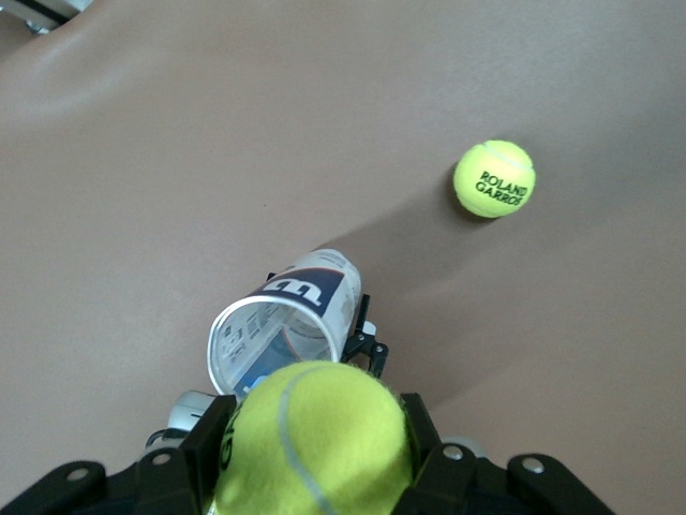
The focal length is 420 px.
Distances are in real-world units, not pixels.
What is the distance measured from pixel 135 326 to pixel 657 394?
56.3 centimetres

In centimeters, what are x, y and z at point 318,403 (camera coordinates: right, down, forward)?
(-0.7, 3.9, 11.2)

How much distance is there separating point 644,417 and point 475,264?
240 millimetres

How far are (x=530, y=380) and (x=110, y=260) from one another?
0.471 m

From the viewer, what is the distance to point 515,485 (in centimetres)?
10.2

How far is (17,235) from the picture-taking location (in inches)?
18.17

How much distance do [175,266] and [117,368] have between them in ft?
0.478

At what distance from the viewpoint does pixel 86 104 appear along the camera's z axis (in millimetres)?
429

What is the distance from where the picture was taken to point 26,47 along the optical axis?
415 mm

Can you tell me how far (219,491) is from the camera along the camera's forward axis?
10.8 cm

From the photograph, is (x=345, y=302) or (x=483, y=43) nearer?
(x=345, y=302)

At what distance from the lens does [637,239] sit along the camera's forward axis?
399mm

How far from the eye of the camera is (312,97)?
1.340ft

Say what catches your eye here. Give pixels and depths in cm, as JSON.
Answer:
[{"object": "yellow tennis ball", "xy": [314, 440], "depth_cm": 10.4}]

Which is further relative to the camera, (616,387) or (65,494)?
(616,387)

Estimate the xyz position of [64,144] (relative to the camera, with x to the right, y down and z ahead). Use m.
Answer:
(-0.300, -0.123, 0.439)

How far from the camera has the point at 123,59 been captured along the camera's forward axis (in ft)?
1.368

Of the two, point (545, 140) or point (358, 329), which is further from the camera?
point (545, 140)
